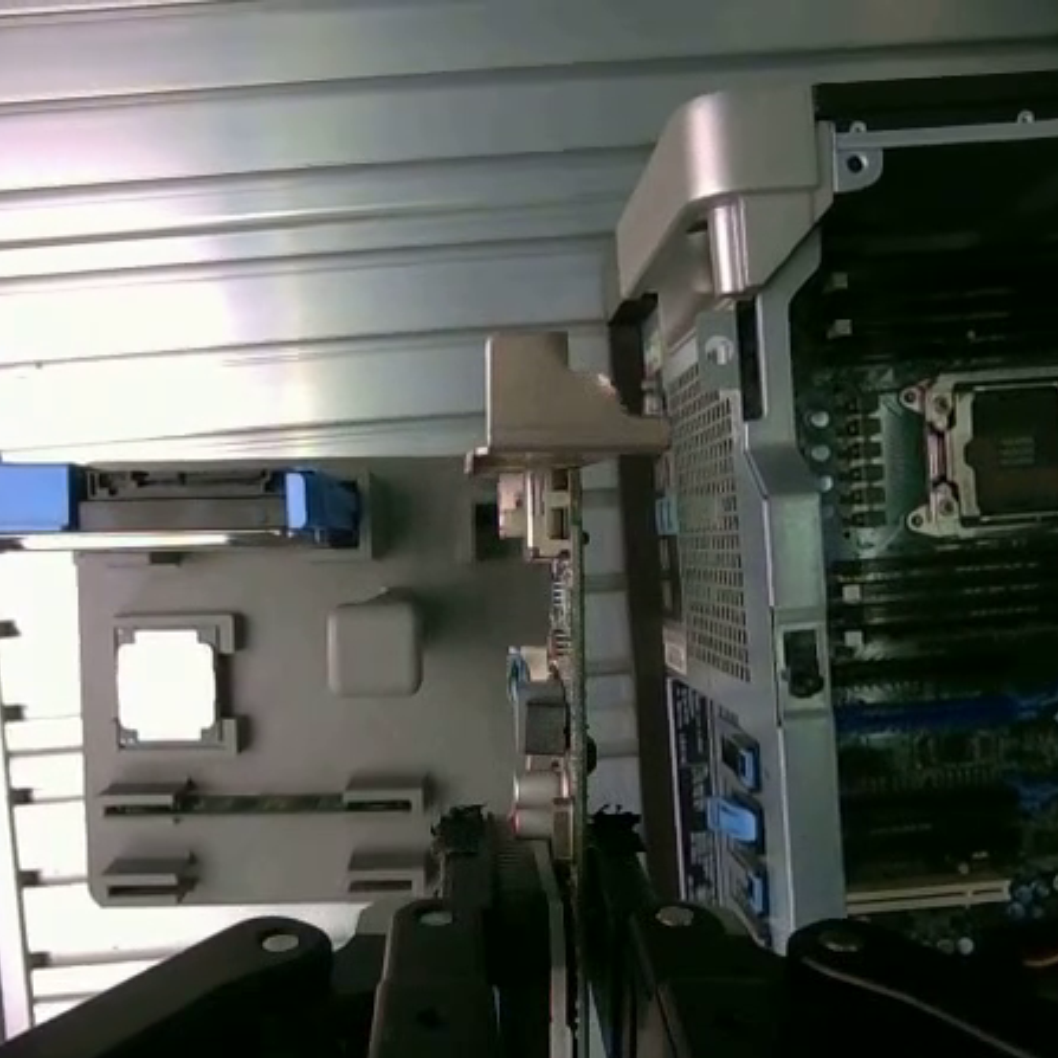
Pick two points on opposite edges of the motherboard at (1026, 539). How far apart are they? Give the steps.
Actual size ≈ 30.5 cm
Edge pixels: (1017, 249), (1039, 919)
Apparent size = sqrt((1039 - 1017)^2 + (919 - 249)^2) = 670 px
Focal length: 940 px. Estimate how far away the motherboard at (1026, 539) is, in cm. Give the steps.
Depth = focal length * actual size / apparent size = 940 * 30.5 / 670 = 42.8 cm
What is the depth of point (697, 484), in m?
0.35
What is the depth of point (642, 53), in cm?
43.3
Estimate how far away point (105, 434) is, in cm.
43.8
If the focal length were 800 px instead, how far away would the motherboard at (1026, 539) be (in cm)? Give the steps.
Depth = focal length * actual size / apparent size = 800 * 30.5 / 670 = 36.4 cm
